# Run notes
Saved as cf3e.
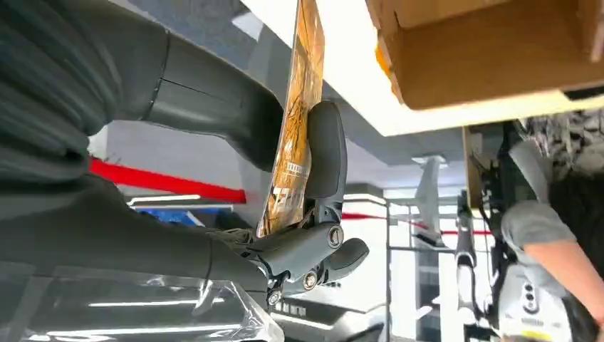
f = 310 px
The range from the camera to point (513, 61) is 17.1cm.
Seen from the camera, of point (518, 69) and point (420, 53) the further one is point (420, 53).
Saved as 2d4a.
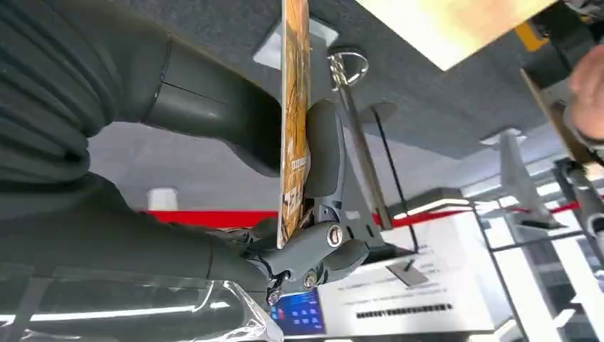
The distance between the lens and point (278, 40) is 139.4cm.
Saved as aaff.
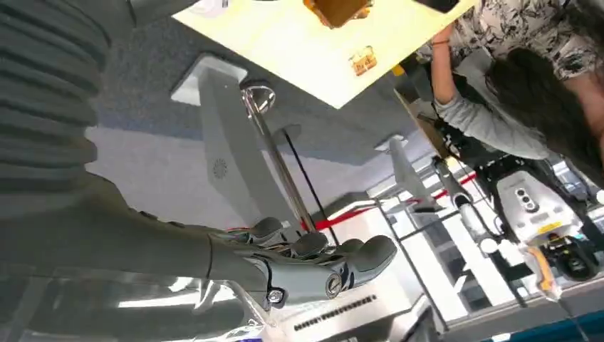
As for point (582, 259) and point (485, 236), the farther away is point (485, 236).
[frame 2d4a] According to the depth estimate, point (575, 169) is 144.2cm from the camera.
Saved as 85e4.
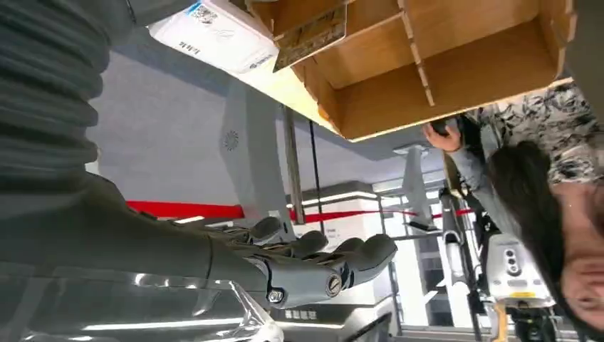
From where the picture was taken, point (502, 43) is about 26.5cm away.
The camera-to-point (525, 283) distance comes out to 146.1cm.
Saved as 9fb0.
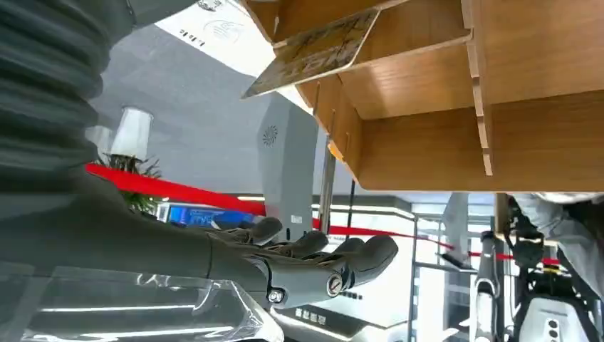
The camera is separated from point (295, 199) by 125.1cm.
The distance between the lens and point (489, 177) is 19.5cm.
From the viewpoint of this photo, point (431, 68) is 19.8cm away.
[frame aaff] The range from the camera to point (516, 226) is 151.7cm.
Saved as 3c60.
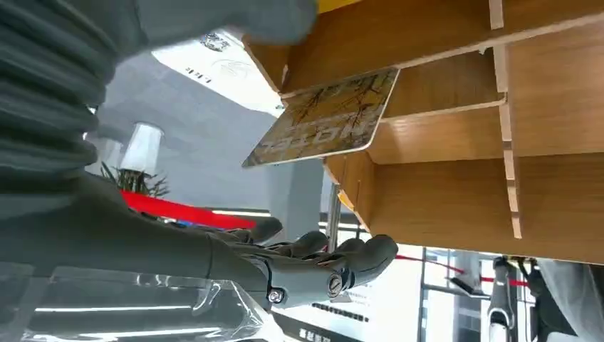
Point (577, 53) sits 13.3cm from the camera.
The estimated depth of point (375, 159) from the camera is 23.9cm.
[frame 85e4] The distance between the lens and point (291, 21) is 23.6cm.
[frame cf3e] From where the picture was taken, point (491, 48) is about 17.9cm away.
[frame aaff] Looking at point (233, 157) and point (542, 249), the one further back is point (542, 249).
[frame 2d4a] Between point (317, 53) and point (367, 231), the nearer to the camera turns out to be point (367, 231).
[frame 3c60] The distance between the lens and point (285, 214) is 118.8cm.
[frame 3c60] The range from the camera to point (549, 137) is 17.1cm.
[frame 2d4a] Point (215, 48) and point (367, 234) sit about 105.4cm from each other.
